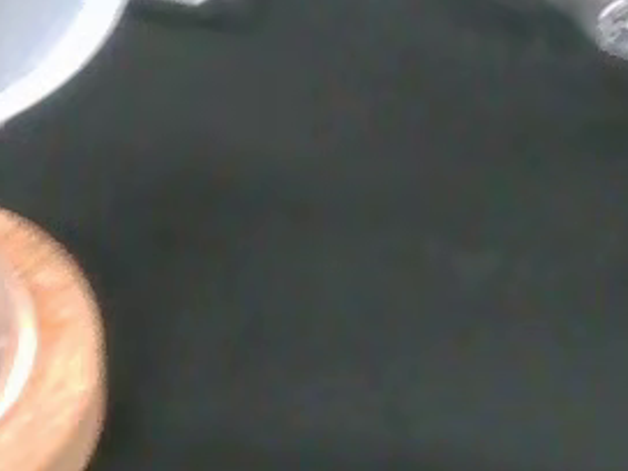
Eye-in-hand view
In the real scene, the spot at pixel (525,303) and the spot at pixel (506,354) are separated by 0.6 inches, point to point.
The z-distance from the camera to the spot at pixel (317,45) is 15.8 inches.
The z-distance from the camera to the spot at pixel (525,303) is 14.5 inches.
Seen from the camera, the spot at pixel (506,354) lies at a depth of 14.2 inches.
